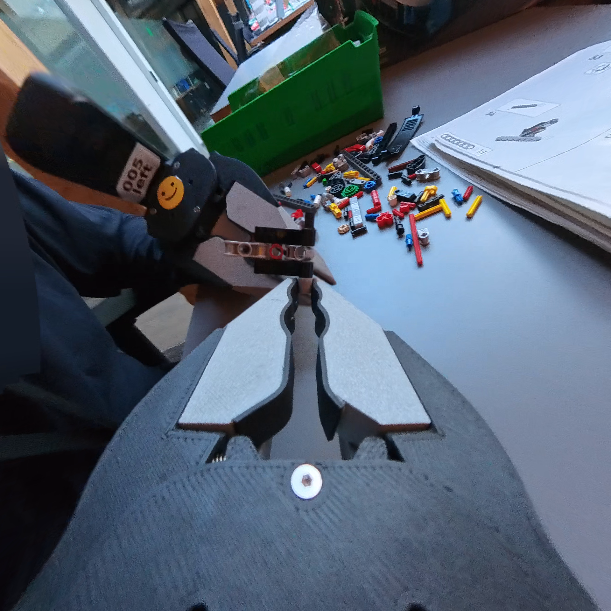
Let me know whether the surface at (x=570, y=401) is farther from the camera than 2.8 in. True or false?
True
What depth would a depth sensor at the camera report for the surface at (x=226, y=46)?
Approximately 128.5 in
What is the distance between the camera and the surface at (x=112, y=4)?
Approximately 150.9 in
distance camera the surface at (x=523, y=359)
Approximately 5.5 in
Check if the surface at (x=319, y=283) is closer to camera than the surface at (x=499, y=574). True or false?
False
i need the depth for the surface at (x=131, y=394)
Approximately 12.0 in
